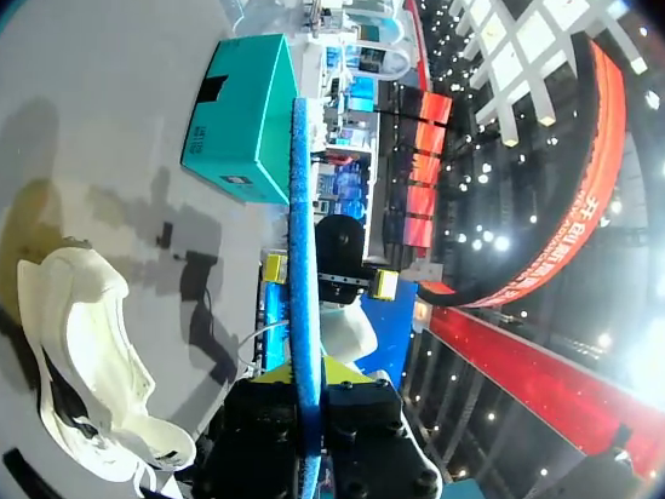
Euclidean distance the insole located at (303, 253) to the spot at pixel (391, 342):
8.3 ft.
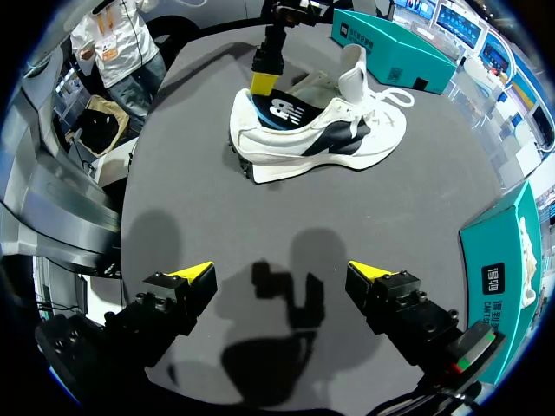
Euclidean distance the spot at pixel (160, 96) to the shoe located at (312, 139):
1.5 ft.
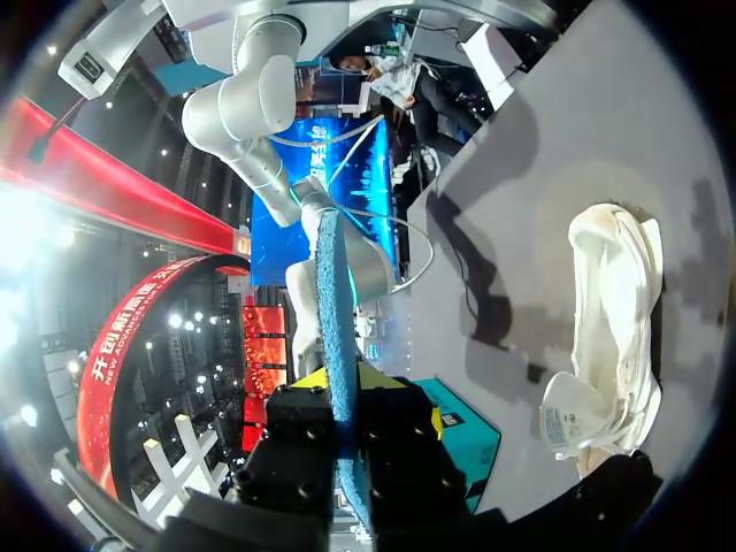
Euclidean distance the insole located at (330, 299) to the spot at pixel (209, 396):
22.7 ft.
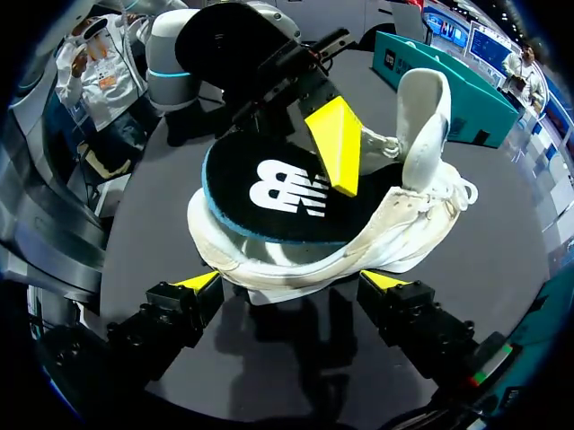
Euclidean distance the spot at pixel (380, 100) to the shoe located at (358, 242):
1.3 ft.
